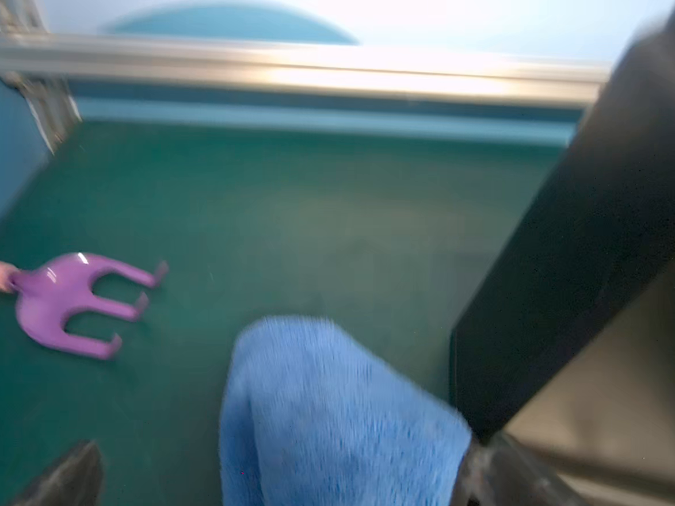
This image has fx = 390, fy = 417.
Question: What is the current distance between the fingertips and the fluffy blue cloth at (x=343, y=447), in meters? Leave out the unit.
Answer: 0.062

